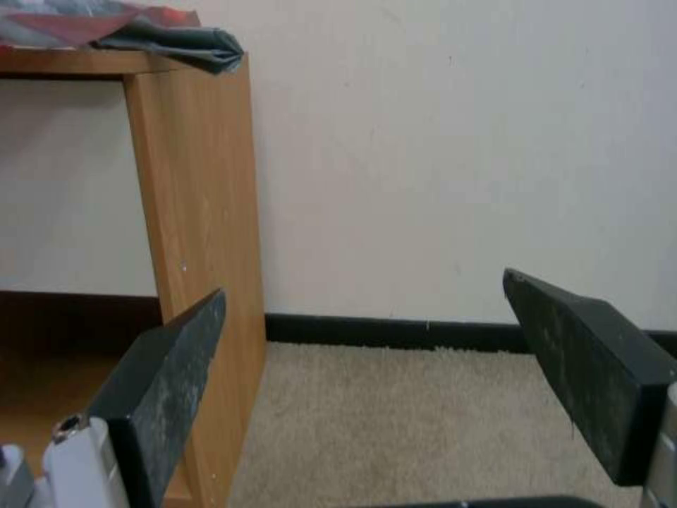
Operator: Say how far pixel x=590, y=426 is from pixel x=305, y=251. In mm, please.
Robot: 632 mm
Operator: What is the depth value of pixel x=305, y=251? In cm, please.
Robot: 70.3 cm
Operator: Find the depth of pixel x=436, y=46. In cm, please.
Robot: 57.9 cm
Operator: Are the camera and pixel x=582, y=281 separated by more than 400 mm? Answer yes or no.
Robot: yes
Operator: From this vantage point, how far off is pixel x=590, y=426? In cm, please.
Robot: 8.6 cm
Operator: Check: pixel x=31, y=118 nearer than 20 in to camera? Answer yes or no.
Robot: yes
